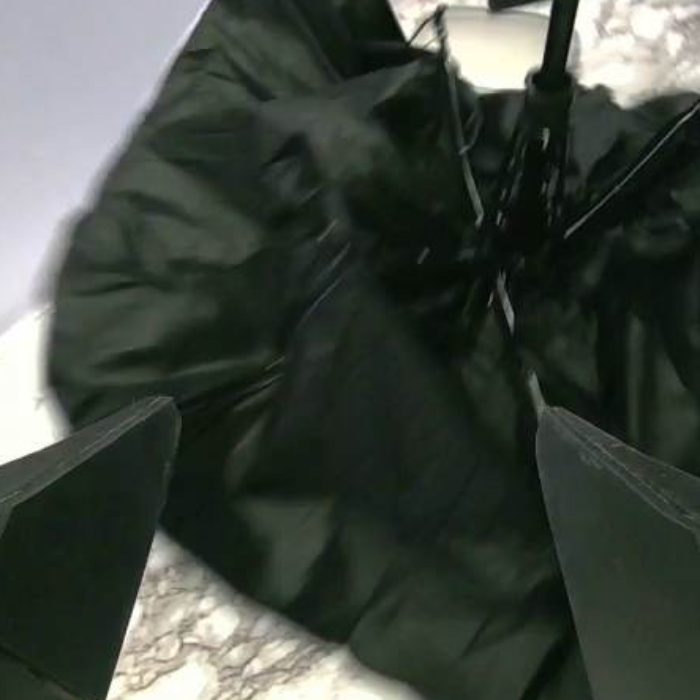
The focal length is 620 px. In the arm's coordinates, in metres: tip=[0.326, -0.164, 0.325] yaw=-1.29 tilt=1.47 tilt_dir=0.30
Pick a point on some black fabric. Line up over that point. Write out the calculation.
Black fabric: pixel (275, 259)
Spot straight below the gripper: (434, 620)
Gap right in the picture ≈ -0.067 m
Gap up in the picture ≈ 0.162 m
Picture right, in the arm's axes = (cos(yaw), sin(yaw)) = (cos(-1.29), sin(-1.29)) = (0.277, -0.961)
Picture up, in the arm's axes = (-sin(yaw), cos(yaw)) = (0.961, 0.277)
Move = gap right × picture right + gap up × picture up = -0.067 × (0.277, -0.961) + 0.162 × (0.961, 0.277) = (0.137, 0.109) m
Target = tip + move = (0.326, -0.164) + (0.137, 0.109) = (0.463, -0.055) m
Distance to move = √(0.137² + 0.109²) = 0.175 m
Lined up before moving (within 0.02 m)? 0.175 ≥ 0.02, so no
